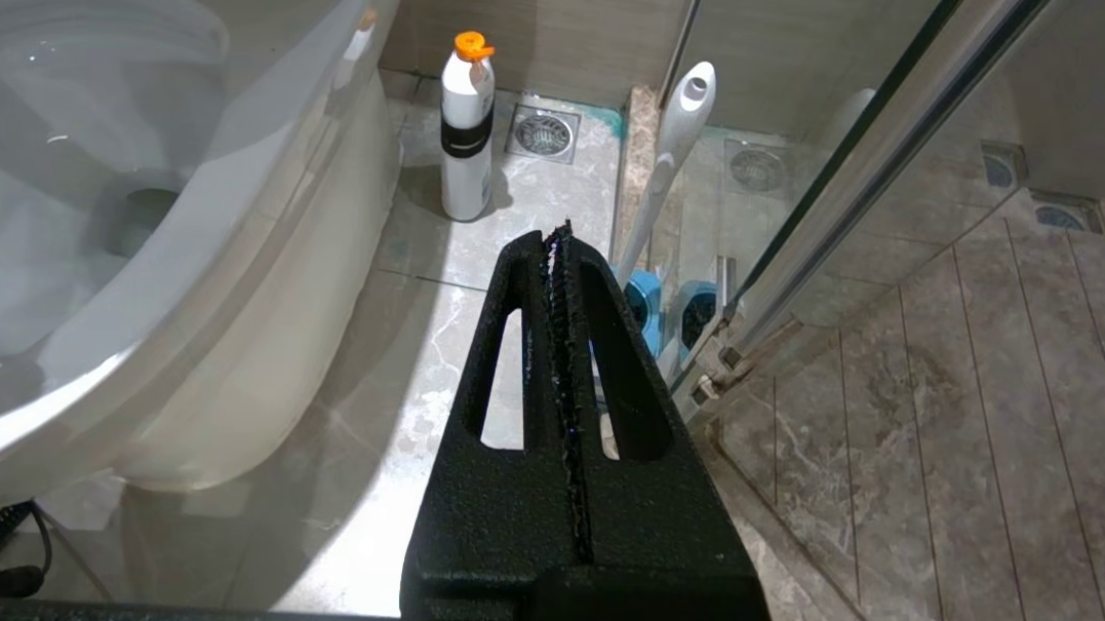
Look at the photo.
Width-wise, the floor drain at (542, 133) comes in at 9.8 cm.
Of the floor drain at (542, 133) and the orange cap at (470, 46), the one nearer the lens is the orange cap.
